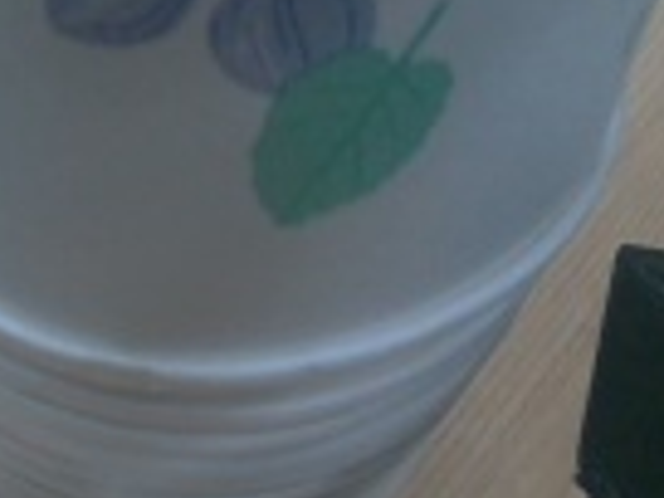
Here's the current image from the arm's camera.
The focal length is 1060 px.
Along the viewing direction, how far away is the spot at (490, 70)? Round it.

7 cm.

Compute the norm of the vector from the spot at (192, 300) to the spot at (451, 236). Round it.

2 cm.

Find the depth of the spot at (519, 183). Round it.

8 cm.

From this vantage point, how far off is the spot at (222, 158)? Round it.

7 cm.

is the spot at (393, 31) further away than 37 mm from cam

Yep.

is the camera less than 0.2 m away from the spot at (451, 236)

Yep.

